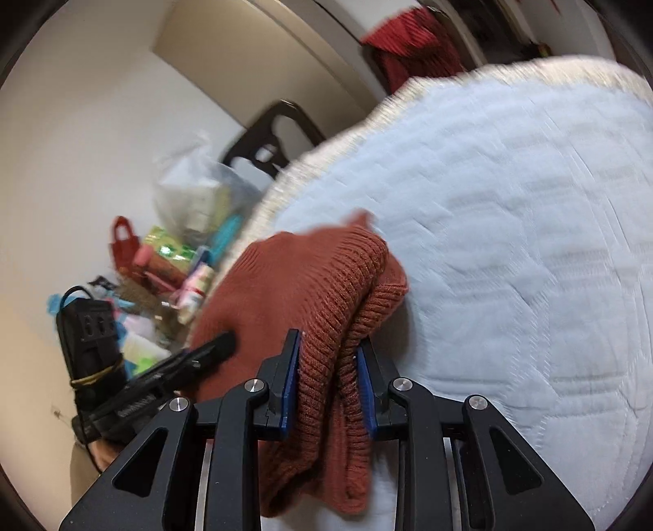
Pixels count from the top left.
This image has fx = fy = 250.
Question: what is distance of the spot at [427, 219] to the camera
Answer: The camera is 0.169 m from the spot at [427, 219].

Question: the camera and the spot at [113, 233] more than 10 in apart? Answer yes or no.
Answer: Yes

